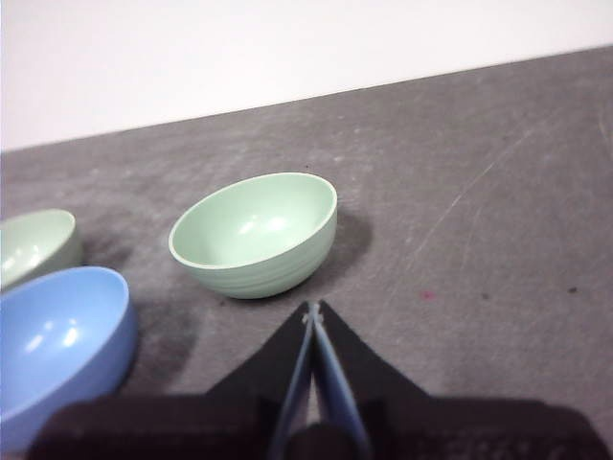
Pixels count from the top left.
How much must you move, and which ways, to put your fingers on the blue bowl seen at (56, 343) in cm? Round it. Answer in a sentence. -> The fingertips will meet the blue bowl seen at (56, 343) after a gripper-frame move of 20 centimetres to the left, 13 centimetres down and 16 centimetres forward.
